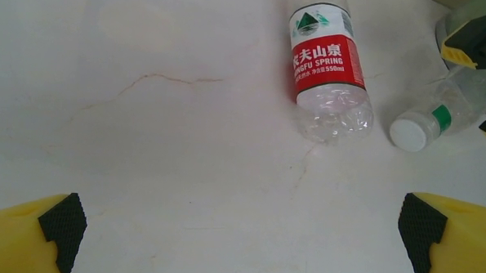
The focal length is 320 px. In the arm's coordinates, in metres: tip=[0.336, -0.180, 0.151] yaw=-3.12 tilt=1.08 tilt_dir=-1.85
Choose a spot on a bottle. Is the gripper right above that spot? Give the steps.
Bottle: pixel (334, 109)
Where the gripper would land: (134, 250)
Offset right in the image: about 0.137 m
Offset up in the image: about 0.108 m
Image right, in the arm's axes = (cos(yaw), sin(yaw)) = (cos(-3.12), sin(-3.12)) = (-1.000, -0.022)
Image up, in the arm's axes = (-sin(yaw), cos(yaw)) = (0.022, -1.000)
Move = offset right * image right + offset up * image up = 0.137 * (-1.000, -0.022) + 0.108 * (0.022, -1.000) = (-0.135, -0.111) m
Target = tip + move = (0.336, -0.180) + (-0.135, -0.111) = (0.201, -0.291) m
Distance to move = sqrt((-0.135)^2 + (-0.111)^2) = 0.175 m
Lined up (within 0.02 m)? 0.175 >= 0.02, so no
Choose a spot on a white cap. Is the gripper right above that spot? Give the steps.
White cap: pixel (414, 131)
Where the gripper would land: (134, 250)
Offset right in the image: about 0.253 m
Offset up in the image: about 0.115 m
Image right, in the arm's axes = (cos(yaw), sin(yaw)) = (cos(-3.12), sin(-3.12)) = (-1.000, -0.022)
Image up, in the arm's axes = (-sin(yaw), cos(yaw)) = (0.022, -1.000)
Move = offset right * image right + offset up * image up = 0.253 * (-1.000, -0.022) + 0.115 * (0.022, -1.000) = (-0.250, -0.121) m
Target = tip + move = (0.336, -0.180) + (-0.250, -0.121) = (0.086, -0.301) m
Distance to move = sqrt((-0.250)^2 + (-0.121)^2) = 0.278 m
Lined up (within 0.02 m)? 0.278 >= 0.02, so no
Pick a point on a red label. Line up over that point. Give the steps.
Red label: pixel (325, 60)
Where the gripper would land: (134, 250)
Offset right in the image: about 0.130 m
Offset up in the image: about 0.152 m
Image right, in the arm's axes = (cos(yaw), sin(yaw)) = (cos(-3.12), sin(-3.12)) = (-1.000, -0.022)
Image up, in the arm's axes = (-sin(yaw), cos(yaw)) = (0.022, -1.000)
Move = offset right * image right + offset up * image up = 0.130 * (-1.000, -0.022) + 0.152 * (0.022, -1.000) = (-0.127, -0.155) m
Target = tip + move = (0.336, -0.180) + (-0.127, -0.155) = (0.209, -0.335) m
Distance to move = sqrt((-0.127)^2 + (-0.155)^2) = 0.200 m
Lined up to begin with (within 0.02 m)? 0.200 >= 0.02, so no
